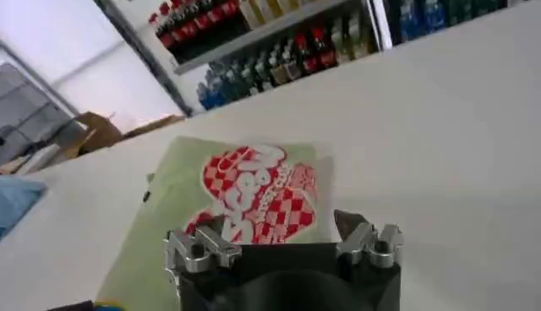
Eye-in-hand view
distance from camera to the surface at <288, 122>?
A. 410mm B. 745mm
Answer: A
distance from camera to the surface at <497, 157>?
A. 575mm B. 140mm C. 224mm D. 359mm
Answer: C
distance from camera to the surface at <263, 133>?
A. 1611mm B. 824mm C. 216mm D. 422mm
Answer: D
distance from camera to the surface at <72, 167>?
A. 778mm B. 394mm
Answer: A
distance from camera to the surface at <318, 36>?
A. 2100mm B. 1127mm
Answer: B
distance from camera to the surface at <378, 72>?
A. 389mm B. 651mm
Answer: A
